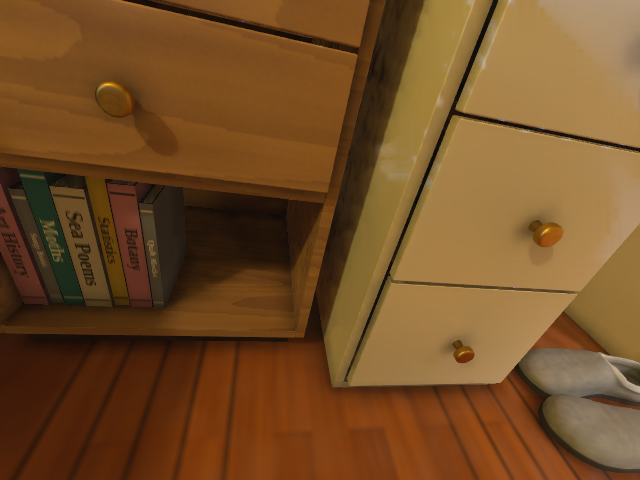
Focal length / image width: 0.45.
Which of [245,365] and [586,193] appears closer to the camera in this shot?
[586,193]

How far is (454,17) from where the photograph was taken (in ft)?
0.822

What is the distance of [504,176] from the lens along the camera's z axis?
299 millimetres

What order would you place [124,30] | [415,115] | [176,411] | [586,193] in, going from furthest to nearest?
[176,411]
[586,193]
[415,115]
[124,30]

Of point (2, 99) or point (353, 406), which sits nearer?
point (2, 99)

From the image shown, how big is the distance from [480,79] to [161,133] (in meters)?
0.289

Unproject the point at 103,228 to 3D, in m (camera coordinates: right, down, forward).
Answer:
(-0.289, -0.015, 0.401)

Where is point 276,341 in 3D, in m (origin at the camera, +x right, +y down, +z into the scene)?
(-0.080, 0.186, 0.553)

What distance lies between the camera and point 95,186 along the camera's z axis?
0.369m

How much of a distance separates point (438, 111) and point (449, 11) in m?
0.082

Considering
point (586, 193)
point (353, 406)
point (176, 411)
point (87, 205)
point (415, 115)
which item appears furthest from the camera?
point (353, 406)

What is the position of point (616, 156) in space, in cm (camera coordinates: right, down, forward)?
(29.9, -8.4, 30.3)

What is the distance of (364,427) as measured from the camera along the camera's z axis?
0.456 metres

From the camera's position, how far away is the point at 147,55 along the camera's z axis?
0.255 meters

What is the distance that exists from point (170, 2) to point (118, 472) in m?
0.495

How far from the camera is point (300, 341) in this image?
56.5 centimetres

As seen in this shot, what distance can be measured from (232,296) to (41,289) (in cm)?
26.9

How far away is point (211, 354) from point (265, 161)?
0.358 meters

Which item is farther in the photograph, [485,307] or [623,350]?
[623,350]

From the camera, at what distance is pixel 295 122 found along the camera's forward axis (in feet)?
0.988

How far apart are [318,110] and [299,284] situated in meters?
0.292

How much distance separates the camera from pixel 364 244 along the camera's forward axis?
16.10 inches

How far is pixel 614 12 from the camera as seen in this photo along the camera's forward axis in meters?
0.231
